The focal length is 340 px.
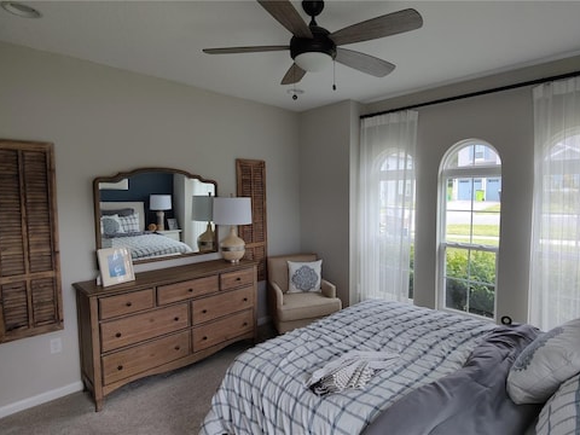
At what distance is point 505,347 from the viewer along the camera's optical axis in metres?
1.78

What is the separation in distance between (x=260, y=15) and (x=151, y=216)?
2.05 metres

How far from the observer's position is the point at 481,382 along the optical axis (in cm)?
144

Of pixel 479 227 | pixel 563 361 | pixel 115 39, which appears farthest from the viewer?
pixel 479 227

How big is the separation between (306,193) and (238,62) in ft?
6.49

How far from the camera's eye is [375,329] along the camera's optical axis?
2249 millimetres

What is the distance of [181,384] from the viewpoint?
2.91m

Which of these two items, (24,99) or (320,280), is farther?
(320,280)

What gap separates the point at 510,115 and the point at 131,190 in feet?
11.2

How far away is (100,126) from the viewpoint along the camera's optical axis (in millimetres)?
2961

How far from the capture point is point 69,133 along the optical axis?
2.82 metres

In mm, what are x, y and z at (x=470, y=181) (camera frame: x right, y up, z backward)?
(1816, 357, -3224)

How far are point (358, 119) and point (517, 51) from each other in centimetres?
175

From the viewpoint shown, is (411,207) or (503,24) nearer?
(503,24)

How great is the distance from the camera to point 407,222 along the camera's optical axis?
11.7 ft

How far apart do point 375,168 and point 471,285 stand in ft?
5.32

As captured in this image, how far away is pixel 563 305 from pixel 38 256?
4088 mm

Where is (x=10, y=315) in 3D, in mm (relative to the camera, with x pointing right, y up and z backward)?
(-1963, -698, -2597)

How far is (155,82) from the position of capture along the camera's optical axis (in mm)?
3225

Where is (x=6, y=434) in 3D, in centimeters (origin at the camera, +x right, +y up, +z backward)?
(-185, -143, -242)

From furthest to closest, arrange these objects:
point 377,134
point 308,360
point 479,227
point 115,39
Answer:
point 377,134, point 479,227, point 115,39, point 308,360

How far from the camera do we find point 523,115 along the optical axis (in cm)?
275

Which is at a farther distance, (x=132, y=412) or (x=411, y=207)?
(x=411, y=207)
